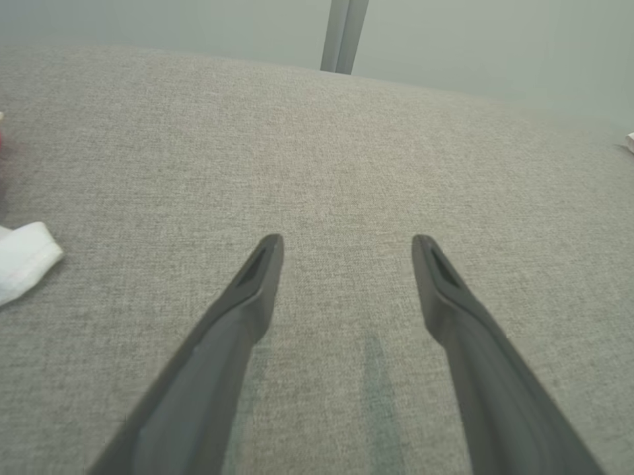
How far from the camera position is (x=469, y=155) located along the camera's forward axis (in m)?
0.24

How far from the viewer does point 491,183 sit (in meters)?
0.22

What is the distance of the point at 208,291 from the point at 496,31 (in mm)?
749

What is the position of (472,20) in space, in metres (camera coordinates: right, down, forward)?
(0.299, -0.419, 0.574)

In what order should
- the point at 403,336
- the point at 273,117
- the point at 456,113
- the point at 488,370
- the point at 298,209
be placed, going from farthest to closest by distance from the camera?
the point at 456,113
the point at 273,117
the point at 298,209
the point at 403,336
the point at 488,370

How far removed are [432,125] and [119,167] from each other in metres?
0.23

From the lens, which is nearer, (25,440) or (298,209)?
(25,440)

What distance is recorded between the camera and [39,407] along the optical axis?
99 millimetres

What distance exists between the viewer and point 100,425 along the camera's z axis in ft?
0.33

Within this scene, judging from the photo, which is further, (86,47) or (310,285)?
(86,47)

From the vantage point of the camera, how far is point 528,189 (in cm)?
22.6

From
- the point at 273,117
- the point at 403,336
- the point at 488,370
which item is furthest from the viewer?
the point at 273,117

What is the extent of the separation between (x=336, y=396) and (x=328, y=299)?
38mm

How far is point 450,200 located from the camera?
7.80 inches

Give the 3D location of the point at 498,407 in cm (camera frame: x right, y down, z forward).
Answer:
(3.5, 3.3, 6.0)

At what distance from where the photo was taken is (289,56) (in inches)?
23.38

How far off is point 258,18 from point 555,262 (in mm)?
580

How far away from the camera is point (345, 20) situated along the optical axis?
56.7cm

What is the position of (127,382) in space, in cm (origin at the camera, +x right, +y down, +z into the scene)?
(-6.1, 4.7, 10.7)

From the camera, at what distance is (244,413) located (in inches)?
4.25

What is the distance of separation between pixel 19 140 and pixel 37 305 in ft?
0.34

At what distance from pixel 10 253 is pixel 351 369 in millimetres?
129

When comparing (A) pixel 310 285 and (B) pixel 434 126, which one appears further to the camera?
(B) pixel 434 126
